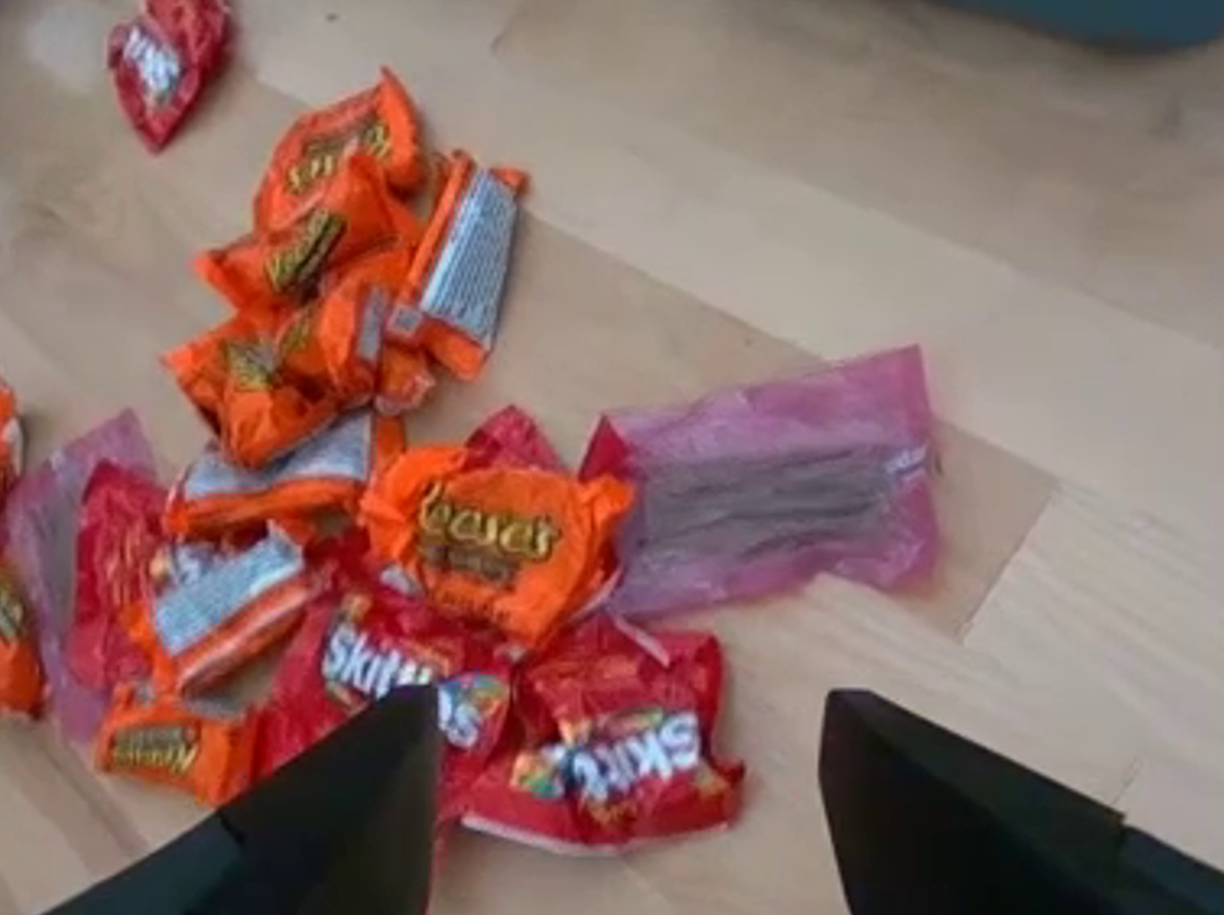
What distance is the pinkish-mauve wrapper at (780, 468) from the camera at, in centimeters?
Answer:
28cm
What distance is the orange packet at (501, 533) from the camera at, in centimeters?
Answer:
28cm
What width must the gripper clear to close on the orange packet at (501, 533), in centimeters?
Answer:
4cm
